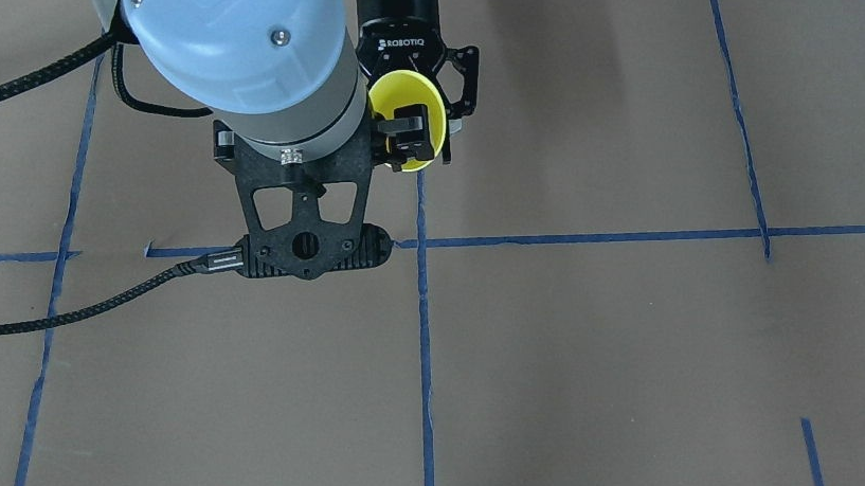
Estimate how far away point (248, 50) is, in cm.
26.2
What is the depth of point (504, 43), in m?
0.951
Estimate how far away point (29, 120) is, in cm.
87.7
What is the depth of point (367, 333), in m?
0.790
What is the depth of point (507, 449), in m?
0.749
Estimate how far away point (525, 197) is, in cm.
86.8
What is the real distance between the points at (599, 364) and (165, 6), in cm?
64.5
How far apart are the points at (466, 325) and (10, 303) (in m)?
0.492
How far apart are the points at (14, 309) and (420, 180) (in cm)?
45.9
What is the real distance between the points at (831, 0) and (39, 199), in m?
1.040
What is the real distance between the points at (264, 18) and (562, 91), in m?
0.688
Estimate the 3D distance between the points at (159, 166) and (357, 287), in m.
0.278
